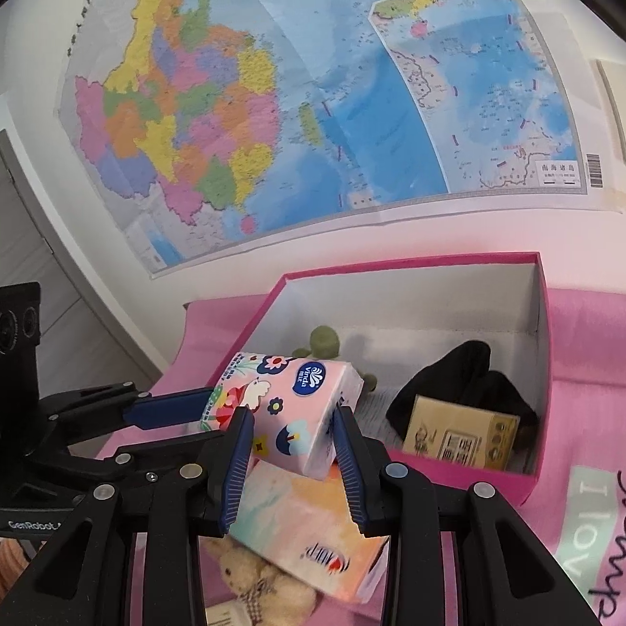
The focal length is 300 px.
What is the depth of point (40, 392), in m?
1.018
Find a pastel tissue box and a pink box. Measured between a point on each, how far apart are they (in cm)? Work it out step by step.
Pastel tissue box: pixel (293, 396), depth ≈ 12.5 cm
Pink box: pixel (397, 316), depth ≈ 30.8 cm
Offset across the image ≈ 12.3 cm
Depth offset = 30.8 − 12.5 = 18.3 cm
Total distance = √(offset across the image² + depth offset²) = √(12.3² + 18.3²) = 22.0 cm
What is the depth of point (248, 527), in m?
0.183
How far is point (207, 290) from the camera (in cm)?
61.2
